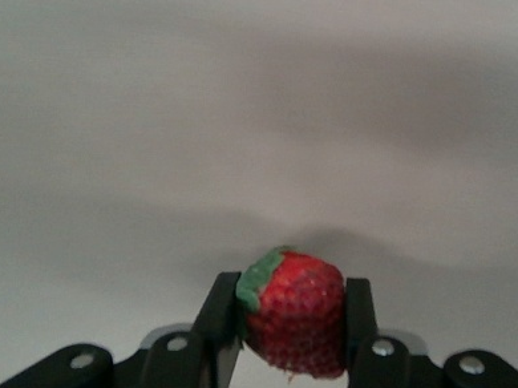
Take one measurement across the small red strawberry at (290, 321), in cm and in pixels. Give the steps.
Actual span ≈ 3.4 cm
Opposite edges: (289, 248), (291, 372)
Span in pixels = √((291 - 289)² + (372 - 248)²) = 124 px
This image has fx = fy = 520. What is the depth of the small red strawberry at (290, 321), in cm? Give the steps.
Distance from the camera = focal length · actual span / span in pixels = 520 · 3.4 / 124 = 14.3 cm
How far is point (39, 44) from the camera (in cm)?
16.2
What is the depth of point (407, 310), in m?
0.184
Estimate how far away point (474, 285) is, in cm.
18.0
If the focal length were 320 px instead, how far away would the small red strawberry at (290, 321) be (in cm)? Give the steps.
Distance from the camera = focal length · actual span / span in pixels = 320 · 3.4 / 124 = 8.8 cm
